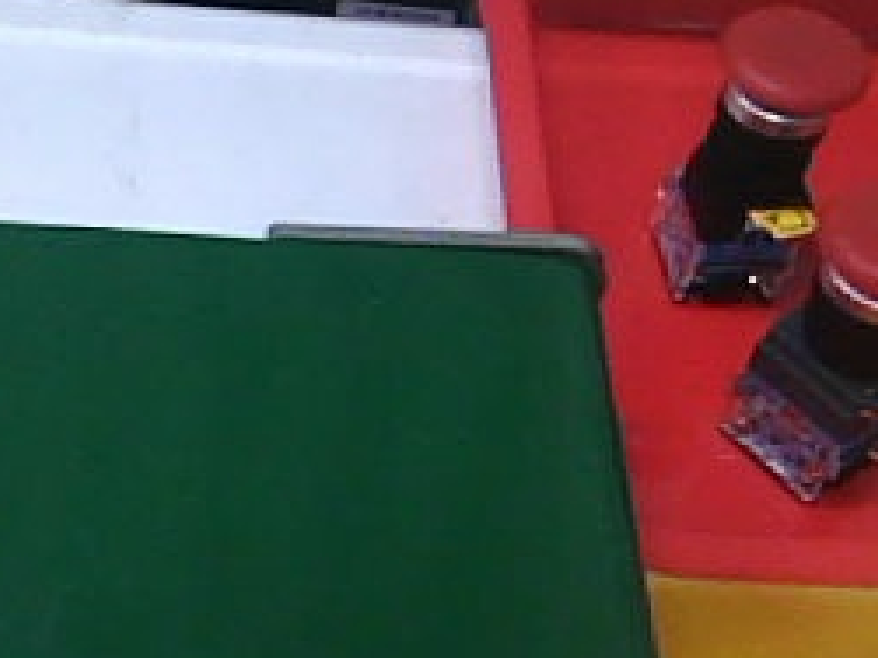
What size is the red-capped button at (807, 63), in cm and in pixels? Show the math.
Actual size: about 3.6 cm
Edges: (725, 63), (869, 63)
Size in the image = 869 - 725 = 144 px
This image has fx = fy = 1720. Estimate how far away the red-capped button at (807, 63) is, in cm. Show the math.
Depth = focal length * actual size / size in the image = 1720 * 3.6 / 144 = 43.0 cm
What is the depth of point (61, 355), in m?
0.370
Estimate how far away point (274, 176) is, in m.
0.509
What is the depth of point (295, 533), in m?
0.348
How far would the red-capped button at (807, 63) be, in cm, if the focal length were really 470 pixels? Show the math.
Depth = focal length * actual size / size in the image = 470 * 3.6 / 144 = 11.8 cm
